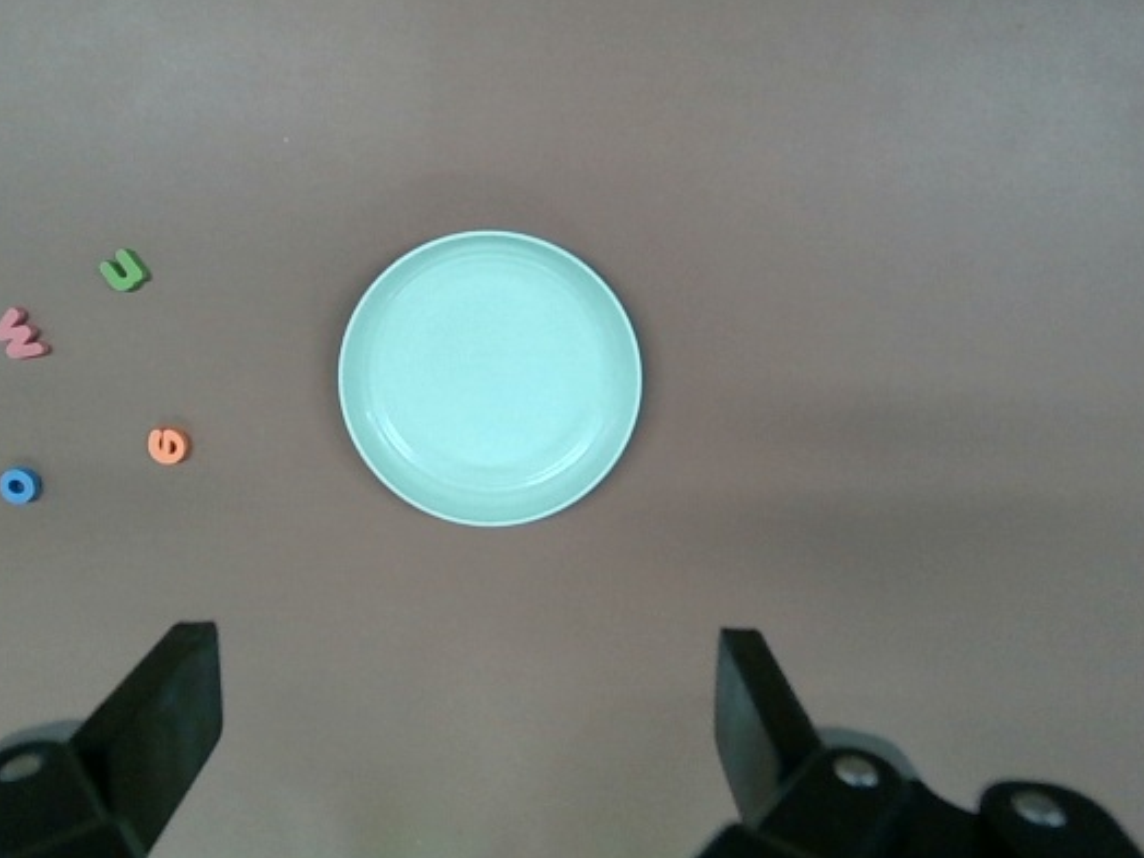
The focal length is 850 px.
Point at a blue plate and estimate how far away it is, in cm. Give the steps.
Location: (490, 374)
Edge pixels: (339, 378), (640, 378)
Apparent size = 640 - 339 = 301 px
Real size: about 19.8 cm
Depth = focal length * real size / apparent size = 850 * 19.8 / 301 = 55.9 cm
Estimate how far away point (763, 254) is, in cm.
56.2
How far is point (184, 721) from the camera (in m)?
0.13
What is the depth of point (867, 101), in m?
0.54
